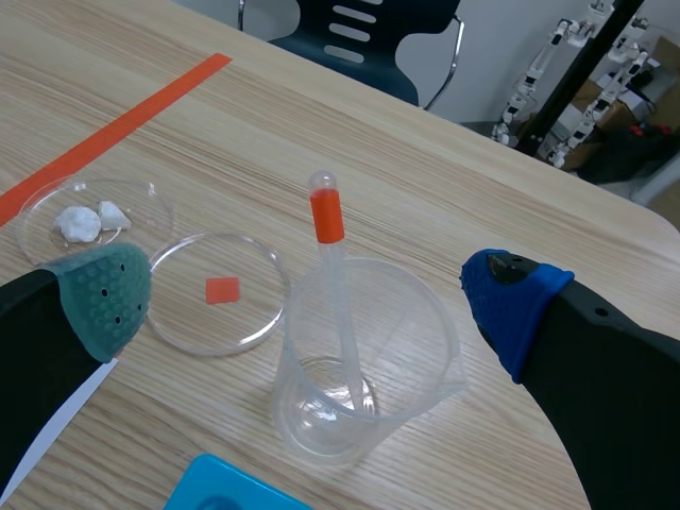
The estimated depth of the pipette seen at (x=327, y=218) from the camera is 17.2 centimeters.
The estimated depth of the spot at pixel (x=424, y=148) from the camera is 44.1 centimeters.
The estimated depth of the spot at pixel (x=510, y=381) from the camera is 28.9 centimeters.
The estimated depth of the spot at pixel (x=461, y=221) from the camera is 38.2 centimeters.
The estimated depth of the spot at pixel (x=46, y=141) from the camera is 31.2 centimeters.
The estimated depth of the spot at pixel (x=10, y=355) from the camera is 7.1 centimeters.
